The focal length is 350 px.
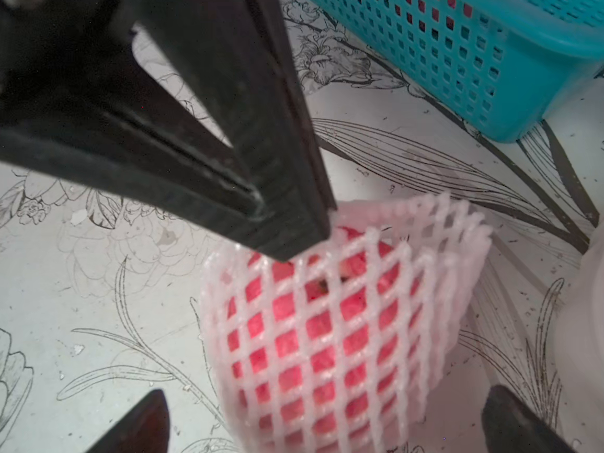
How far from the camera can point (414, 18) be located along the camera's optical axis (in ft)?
0.67

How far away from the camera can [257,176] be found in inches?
2.71

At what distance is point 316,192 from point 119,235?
0.21 metres

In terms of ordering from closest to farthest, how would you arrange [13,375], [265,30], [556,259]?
[265,30] → [556,259] → [13,375]

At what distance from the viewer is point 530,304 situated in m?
0.18

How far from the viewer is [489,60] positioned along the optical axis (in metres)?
0.17

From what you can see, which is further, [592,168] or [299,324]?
[592,168]

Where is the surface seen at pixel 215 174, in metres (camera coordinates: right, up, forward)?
(-0.019, 0.011, 0.080)

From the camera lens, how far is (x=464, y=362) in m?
0.18

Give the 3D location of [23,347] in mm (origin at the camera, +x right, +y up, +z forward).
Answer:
(-162, -65, 222)

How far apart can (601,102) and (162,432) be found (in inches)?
12.20

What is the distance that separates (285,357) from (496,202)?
0.18 metres

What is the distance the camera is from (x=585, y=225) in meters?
0.20

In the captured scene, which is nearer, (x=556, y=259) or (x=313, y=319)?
(x=313, y=319)

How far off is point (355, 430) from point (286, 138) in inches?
3.20

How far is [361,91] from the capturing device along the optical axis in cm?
27.0

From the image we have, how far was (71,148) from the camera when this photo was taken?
69mm

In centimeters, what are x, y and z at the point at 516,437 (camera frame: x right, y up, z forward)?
(4.9, -4.4, 7.9)

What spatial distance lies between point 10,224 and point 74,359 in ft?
0.38

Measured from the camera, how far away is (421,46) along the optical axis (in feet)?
0.72

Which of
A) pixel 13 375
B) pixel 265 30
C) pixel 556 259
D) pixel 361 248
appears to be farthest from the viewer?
pixel 13 375

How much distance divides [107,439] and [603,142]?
293 mm

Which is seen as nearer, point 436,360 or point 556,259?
point 436,360
